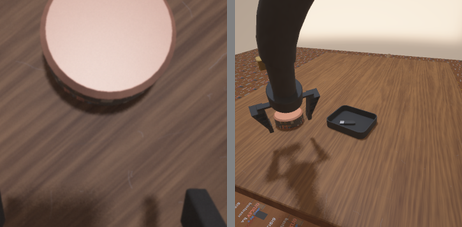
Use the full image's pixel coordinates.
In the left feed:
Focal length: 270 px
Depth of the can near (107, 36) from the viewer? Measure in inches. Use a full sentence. From the viewpoint of this photo, the can near (107, 36) is 6.6 in away.
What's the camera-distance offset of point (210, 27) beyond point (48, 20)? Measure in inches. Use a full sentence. The additional distance from the camera to point (210, 27), beyond point (48, 20), is 2.0 in.
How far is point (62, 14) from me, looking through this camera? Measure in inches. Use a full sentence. From where the picture was taken, point (62, 14) is about 6.5 in away.
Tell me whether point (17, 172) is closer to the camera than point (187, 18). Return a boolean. True
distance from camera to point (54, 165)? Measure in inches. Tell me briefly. Point (54, 165) is at a depth of 7.4 in.
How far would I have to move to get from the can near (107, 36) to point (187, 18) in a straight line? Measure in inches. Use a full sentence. The estimated distance from point (187, 18) to the can near (107, 36) is 3.1 in.
